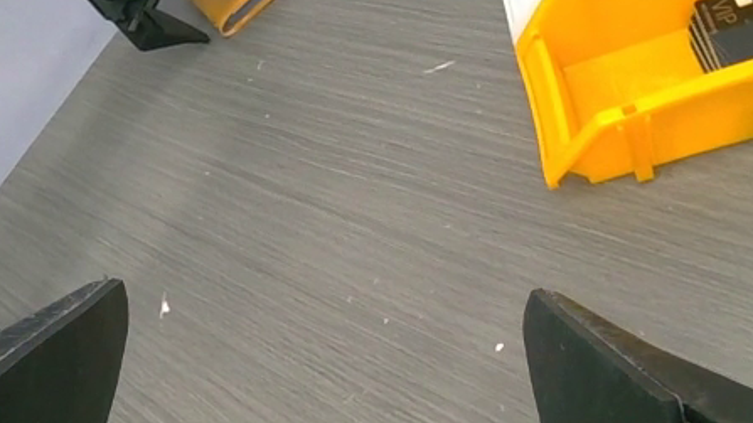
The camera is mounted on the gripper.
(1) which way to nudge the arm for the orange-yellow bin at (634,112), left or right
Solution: My answer: right.
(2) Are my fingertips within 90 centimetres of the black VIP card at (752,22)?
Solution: Yes
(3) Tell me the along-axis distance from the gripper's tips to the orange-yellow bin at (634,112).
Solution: 8.5 inches or so.
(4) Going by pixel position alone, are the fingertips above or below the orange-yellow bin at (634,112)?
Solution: In the image, the fingertips are below the orange-yellow bin at (634,112).
